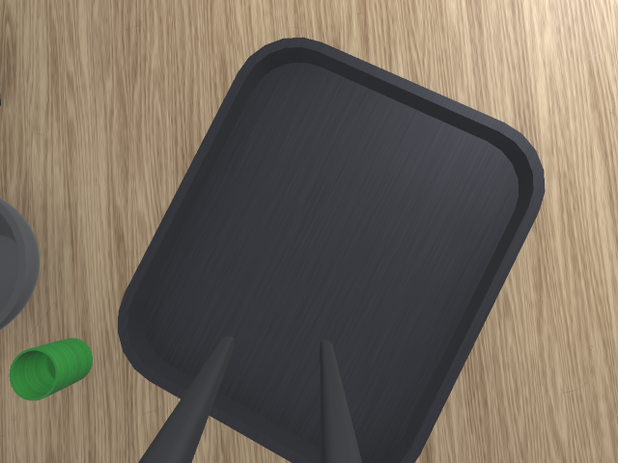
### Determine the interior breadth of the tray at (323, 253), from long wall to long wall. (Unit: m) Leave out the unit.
0.195

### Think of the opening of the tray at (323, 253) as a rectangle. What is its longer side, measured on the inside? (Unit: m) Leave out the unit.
0.231

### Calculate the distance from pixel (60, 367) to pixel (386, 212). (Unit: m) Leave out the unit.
0.232

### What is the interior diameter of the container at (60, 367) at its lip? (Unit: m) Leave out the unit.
0.030

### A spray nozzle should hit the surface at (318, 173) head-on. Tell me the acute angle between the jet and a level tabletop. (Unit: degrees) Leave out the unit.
90

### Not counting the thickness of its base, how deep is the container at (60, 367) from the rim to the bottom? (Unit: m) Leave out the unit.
0.030

